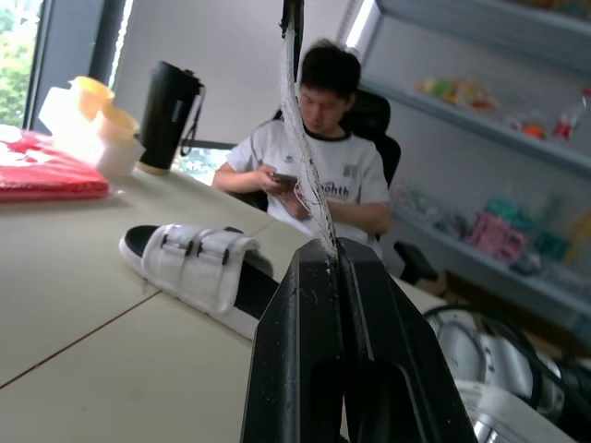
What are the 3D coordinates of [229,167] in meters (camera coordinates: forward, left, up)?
(1.053, 0.198, 0.158)

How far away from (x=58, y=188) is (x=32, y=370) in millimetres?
285

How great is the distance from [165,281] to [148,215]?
189 millimetres

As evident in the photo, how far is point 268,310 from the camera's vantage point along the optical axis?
0.069 m

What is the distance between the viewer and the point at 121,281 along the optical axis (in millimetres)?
343

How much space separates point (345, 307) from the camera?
0.068 meters

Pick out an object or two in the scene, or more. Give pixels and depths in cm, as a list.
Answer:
- strap (305, 157): 8.1 cm

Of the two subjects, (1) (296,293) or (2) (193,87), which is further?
(2) (193,87)

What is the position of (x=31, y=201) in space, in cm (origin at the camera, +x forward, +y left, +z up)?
(41.4, 31.1, 2.3)

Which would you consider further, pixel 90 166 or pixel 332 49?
pixel 332 49

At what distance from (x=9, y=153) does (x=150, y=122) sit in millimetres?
245

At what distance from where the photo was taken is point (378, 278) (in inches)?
2.83

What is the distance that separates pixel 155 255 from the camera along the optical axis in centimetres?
35.3

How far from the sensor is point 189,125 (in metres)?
0.705

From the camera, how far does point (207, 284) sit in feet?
1.130

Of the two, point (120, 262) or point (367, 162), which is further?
point (367, 162)

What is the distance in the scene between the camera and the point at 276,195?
0.920 metres

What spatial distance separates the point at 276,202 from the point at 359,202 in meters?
0.235
